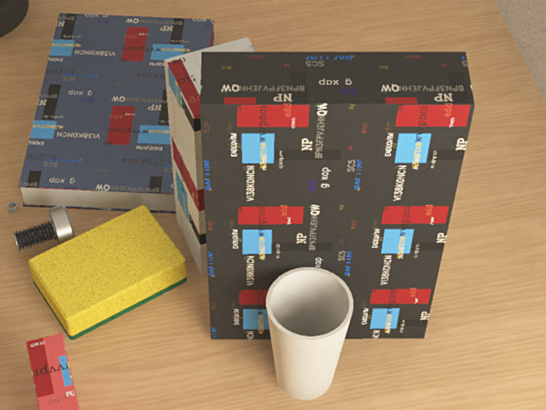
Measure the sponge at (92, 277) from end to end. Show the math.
Actual size ≈ 11.8 cm
Edges: (46, 302), (170, 238)
Size in the image = √((170 - 46)² + (302 - 238)²) = 140 px
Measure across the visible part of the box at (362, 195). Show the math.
Actual size ≈ 18.0 cm
Edges: (204, 195), (455, 195)
Size in the image = 455 - 204 = 251 px
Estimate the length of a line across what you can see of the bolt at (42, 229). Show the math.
Actual size ≈ 5.1 cm
Edges: (14, 239), (70, 221)
Size in the image = √((70 - 14)² + (239 - 221)²) = 59 px
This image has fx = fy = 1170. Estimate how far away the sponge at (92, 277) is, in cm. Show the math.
Distance from the camera = focal length · actual size / size in the image = 1170 · 11.8 / 140 = 98.6 cm
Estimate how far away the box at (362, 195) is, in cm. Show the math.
Distance from the camera = focal length · actual size / size in the image = 1170 · 18.0 / 251 = 83.9 cm
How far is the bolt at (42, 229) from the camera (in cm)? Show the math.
Distance from the camera = focal length · actual size / size in the image = 1170 · 5.1 / 59 = 101.1 cm
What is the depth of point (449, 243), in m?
1.05
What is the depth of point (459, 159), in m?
0.81
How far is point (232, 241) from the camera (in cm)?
87.7
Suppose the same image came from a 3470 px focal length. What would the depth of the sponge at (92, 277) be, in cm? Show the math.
Distance from the camera = focal length · actual size / size in the image = 3470 · 11.8 / 140 = 292.5 cm
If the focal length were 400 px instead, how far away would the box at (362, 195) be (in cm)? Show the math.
Distance from the camera = focal length · actual size / size in the image = 400 · 18.0 / 251 = 28.7 cm
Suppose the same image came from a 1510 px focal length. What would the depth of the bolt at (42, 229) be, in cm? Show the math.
Distance from the camera = focal length · actual size / size in the image = 1510 · 5.1 / 59 = 130.5 cm
